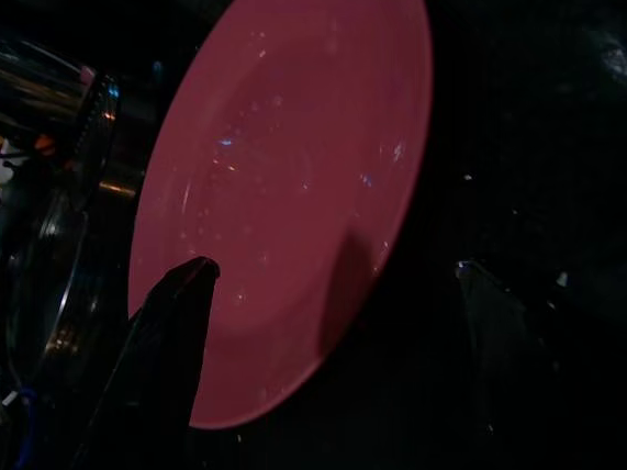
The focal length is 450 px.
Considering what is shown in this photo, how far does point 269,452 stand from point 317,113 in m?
0.135

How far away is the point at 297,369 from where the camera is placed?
126 millimetres

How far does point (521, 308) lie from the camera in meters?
0.076

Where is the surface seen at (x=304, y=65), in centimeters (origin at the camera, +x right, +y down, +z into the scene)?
(-0.4, -7.7, 19.8)

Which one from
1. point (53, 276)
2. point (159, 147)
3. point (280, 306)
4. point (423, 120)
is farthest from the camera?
point (53, 276)

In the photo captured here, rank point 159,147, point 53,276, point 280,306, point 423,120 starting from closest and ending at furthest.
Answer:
point 423,120
point 280,306
point 159,147
point 53,276

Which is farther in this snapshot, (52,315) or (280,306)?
(52,315)

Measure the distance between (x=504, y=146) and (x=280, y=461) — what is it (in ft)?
0.420

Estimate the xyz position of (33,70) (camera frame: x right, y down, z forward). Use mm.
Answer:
(-230, -135, 352)

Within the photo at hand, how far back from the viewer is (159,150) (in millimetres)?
289

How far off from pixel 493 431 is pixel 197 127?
0.762 ft

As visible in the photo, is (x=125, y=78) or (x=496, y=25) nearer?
(x=496, y=25)

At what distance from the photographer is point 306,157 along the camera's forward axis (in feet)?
0.613

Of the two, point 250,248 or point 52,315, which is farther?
point 52,315

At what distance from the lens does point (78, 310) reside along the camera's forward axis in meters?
0.365

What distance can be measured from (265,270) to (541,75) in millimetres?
124

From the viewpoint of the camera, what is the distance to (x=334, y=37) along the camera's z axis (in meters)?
0.180

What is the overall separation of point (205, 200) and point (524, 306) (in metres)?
0.201

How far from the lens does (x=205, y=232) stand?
0.791 ft

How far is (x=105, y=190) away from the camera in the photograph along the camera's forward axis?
34.8 cm

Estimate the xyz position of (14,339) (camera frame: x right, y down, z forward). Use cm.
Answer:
(-32.3, 11.4, 47.3)

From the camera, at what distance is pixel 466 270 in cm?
9.5
